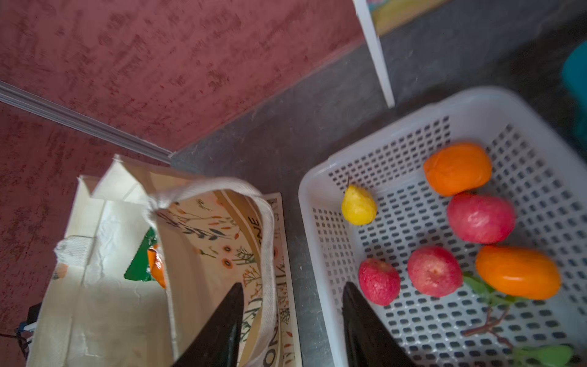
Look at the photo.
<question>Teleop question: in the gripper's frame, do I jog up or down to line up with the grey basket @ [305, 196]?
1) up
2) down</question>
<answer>2</answer>
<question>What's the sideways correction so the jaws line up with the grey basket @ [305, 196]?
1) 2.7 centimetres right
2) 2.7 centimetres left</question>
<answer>1</answer>
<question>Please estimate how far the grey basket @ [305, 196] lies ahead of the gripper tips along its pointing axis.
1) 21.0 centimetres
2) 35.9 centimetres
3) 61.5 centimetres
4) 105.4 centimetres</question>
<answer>1</answer>
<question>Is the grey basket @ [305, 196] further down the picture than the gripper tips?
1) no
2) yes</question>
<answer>1</answer>
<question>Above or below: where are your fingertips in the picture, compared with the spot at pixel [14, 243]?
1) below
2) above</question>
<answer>1</answer>
